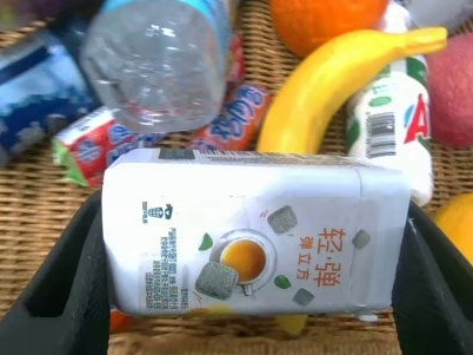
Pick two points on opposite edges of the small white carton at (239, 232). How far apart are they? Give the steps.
Real span ≈ 7.6 cm
Opposite edges: (102, 232), (402, 232)
Span in the image = 402 − 102 = 300 px
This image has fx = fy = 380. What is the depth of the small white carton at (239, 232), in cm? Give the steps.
Depth = focal length × real span ÷ span in the image = 380 × 7.6 ÷ 300 = 9.6 cm
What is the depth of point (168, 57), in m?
0.165
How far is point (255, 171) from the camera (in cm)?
9.2
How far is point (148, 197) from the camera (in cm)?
9.0
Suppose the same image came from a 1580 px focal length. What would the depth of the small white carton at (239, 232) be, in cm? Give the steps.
Depth = focal length × real span ÷ span in the image = 1580 × 7.6 ÷ 300 = 40.0 cm
